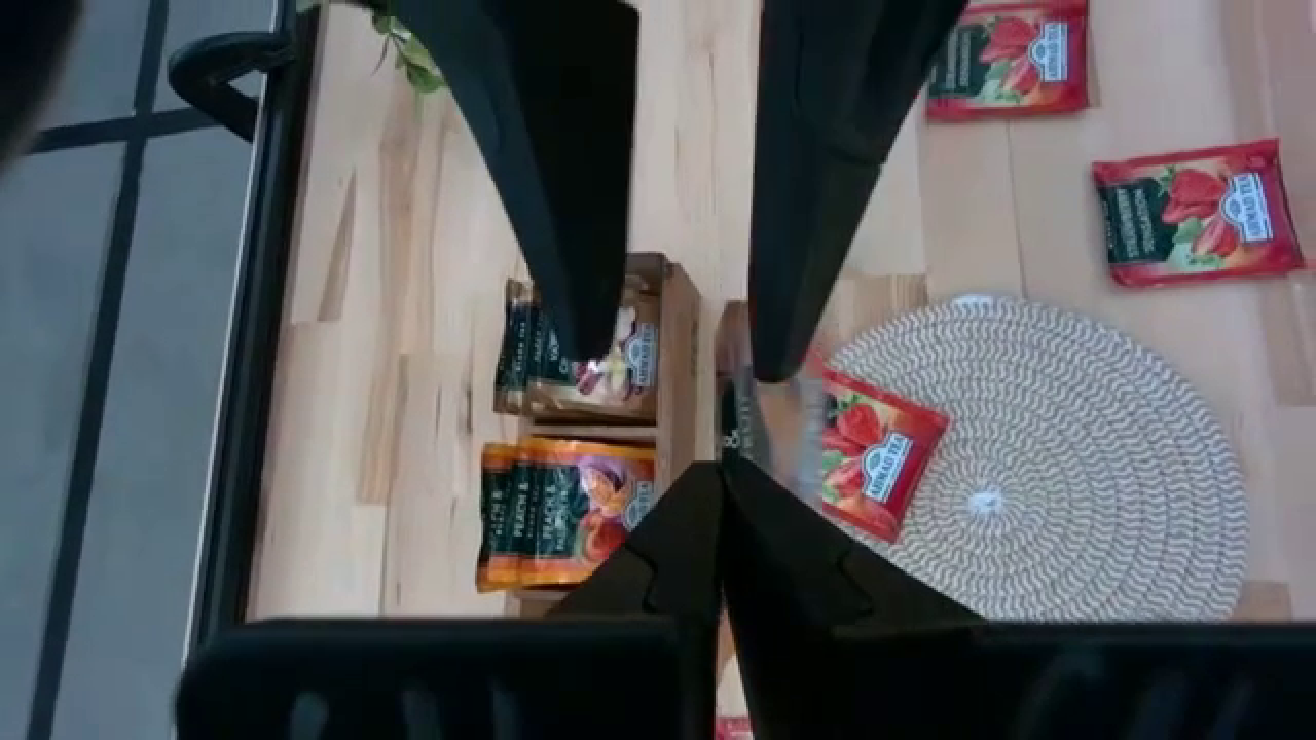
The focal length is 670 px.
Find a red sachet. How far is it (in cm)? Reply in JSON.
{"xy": [1195, 204], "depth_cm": 30.5}
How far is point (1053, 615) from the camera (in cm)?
28.8
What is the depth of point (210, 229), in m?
1.612
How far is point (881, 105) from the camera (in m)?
0.092
